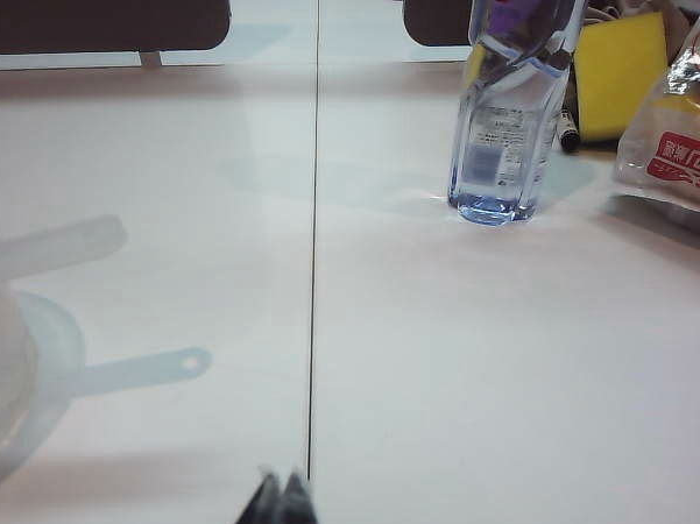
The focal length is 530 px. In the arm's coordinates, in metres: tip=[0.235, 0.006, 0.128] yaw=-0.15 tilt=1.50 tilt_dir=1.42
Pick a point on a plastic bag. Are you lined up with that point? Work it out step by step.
Plastic bag: at (665, 147)
Where the gripper would land if lowered vertically: below the picture
Offset right in the picture ≈ 0.215 m
Offset up in the picture ≈ 0.275 m
Picture right, in the arm's axes = (cos(yaw), sin(yaw)) = (cos(-0.15), sin(-0.15)) = (0.989, -0.149)
Picture up, in the arm's axes = (-sin(yaw), cos(yaw)) = (0.149, 0.989)
Move = offset right × picture right + offset up × picture up = 0.215 × (0.989, -0.149) + 0.275 × (0.149, 0.989) = (0.254, 0.240) m
New position = tip + move = (0.235, 0.006) + (0.254, 0.240) = (0.489, 0.246) m
Distance to move = √(0.254² + 0.240²) = 0.349 m
Lined up (within 0.02 m)? 0.349 ≥ 0.02, so no
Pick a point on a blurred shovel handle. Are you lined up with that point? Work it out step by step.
Blurred shovel handle: at (42, 249)
Where the gripper would land if lowered vertically: below the picture
Offset right in the picture ≈ -0.189 m
Offset up in the picture ≈ 0.233 m
Picture right, in the arm's axes = (cos(yaw), sin(yaw)) = (cos(-0.15), sin(-0.15)) = (0.989, -0.149)
Picture up, in the arm's axes = (-sin(yaw), cos(yaw)) = (0.149, 0.989)
Move = offset right × picture right + offset up × picture up = -0.189 × (0.989, -0.149) + 0.233 × (0.149, 0.989) = (-0.152, 0.259) m
New position = tip + move = (0.235, 0.006) + (-0.152, 0.259) = (0.083, 0.265) m
Distance to move = √((-0.152)² + 0.259²) = 0.300 m
Lined up (within 0.02 m)? 0.300 ≥ 0.02, so no
